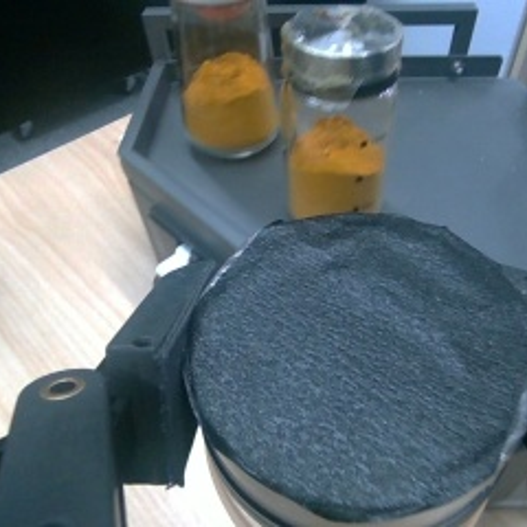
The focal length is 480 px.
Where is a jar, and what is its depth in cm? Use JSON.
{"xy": [229, 97], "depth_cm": 29.0}
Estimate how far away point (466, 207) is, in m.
0.32
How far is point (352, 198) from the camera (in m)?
0.26
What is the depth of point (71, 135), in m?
1.57
